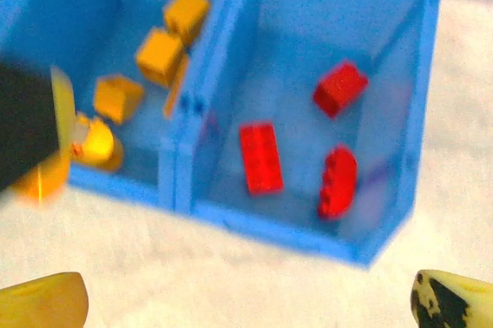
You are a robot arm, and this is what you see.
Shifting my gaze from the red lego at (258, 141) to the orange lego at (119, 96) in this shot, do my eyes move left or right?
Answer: left
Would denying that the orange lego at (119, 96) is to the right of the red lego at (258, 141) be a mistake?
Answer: no
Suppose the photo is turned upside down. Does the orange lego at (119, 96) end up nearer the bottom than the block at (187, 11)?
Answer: no
